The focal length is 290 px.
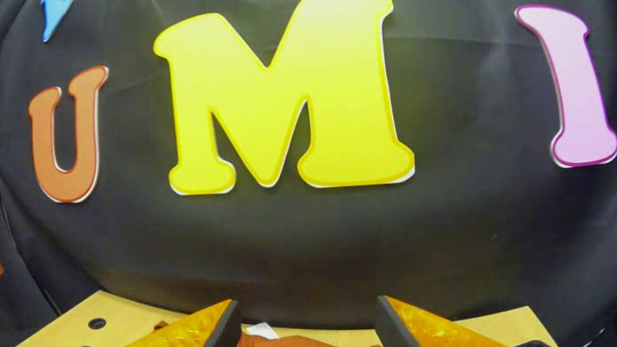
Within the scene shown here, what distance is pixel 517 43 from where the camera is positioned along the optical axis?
0.281 m

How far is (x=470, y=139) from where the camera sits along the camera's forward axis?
1.049 feet

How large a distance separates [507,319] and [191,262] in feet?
2.048

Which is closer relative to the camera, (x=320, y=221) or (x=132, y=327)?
(x=320, y=221)

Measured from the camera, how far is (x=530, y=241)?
1.139 ft

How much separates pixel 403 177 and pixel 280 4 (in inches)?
12.18

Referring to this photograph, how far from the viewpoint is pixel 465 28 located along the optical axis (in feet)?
0.958

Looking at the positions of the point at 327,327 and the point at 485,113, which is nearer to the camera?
the point at 485,113

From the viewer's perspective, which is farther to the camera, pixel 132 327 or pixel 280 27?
pixel 132 327

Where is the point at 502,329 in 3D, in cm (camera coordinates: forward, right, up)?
(37.1, 37.8, -33.9)

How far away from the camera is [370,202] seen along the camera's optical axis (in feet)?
1.152

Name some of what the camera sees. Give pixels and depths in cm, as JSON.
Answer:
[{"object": "small white tag", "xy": [261, 331], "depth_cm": 48.5}]

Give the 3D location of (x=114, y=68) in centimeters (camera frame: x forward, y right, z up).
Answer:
(38.0, -33.7, 21.1)

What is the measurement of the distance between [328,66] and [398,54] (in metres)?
0.089

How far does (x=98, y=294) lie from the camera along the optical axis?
59.5 centimetres

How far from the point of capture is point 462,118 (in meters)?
0.316

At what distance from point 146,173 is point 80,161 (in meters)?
0.181

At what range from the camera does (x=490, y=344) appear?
72 millimetres
